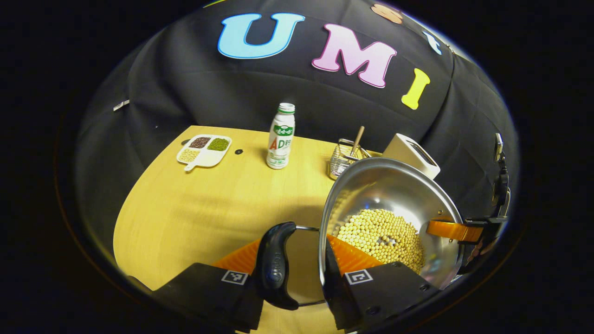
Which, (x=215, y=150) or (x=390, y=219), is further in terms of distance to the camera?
(x=215, y=150)

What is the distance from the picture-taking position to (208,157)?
0.384 metres

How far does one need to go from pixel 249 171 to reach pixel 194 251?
11.04 inches

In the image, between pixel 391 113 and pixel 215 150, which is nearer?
pixel 215 150

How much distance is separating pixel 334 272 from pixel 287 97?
0.644 m

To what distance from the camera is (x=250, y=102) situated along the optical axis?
547 millimetres

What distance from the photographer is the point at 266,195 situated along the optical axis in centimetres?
35.1

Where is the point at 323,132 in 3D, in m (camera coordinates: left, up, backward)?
(-0.128, 0.202, -0.683)

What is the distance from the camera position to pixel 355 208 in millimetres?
212

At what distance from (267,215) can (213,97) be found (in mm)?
564

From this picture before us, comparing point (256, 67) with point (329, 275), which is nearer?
point (329, 275)

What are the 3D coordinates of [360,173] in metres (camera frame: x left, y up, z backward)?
(-0.088, -0.006, -0.191)

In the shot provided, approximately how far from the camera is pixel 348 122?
0.648m

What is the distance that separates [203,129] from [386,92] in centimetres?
85.4

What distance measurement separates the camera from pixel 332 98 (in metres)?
0.566

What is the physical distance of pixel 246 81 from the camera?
1.557ft

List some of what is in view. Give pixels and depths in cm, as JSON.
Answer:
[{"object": "pot", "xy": [395, 204], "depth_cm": 22.4}, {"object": "bottle", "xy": [280, 137], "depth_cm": 35.4}, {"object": "wooden table", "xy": [195, 208], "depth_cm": 27.1}]

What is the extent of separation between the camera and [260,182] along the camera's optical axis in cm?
38.1
